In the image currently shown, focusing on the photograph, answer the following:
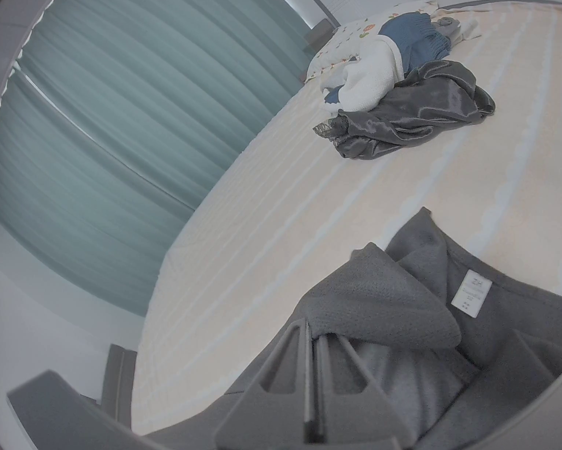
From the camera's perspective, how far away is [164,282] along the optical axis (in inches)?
35.35

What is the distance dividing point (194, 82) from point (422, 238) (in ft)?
5.020

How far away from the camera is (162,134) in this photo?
3.844 ft

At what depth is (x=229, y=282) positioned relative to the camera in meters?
0.364

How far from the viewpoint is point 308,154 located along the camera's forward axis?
0.398 metres

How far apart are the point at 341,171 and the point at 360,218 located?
0.105m

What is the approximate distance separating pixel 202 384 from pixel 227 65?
1.598 metres

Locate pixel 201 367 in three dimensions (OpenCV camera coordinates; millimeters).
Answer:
(-151, 256, 290)

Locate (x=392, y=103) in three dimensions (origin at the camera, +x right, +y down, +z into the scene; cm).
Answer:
(15.1, -17.1, 20.7)

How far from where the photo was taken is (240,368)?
0.223 metres

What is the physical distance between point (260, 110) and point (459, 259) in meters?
1.489

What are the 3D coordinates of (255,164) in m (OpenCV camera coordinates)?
(-0.098, -0.223, 0.688)

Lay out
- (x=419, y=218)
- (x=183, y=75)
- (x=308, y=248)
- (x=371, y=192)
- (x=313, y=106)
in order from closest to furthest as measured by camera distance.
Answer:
(x=419, y=218) → (x=371, y=192) → (x=308, y=248) → (x=313, y=106) → (x=183, y=75)

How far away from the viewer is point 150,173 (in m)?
1.271

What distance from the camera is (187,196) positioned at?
4.712ft

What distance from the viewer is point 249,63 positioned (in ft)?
3.575

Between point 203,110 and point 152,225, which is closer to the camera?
point 203,110

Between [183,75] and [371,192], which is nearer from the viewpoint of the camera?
[371,192]

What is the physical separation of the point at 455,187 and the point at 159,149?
1.590 meters

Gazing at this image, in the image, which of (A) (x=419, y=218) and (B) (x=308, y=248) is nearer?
(A) (x=419, y=218)

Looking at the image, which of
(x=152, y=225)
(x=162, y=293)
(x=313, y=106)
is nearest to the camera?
(x=313, y=106)

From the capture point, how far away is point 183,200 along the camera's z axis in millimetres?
1441

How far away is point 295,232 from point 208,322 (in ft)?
0.835
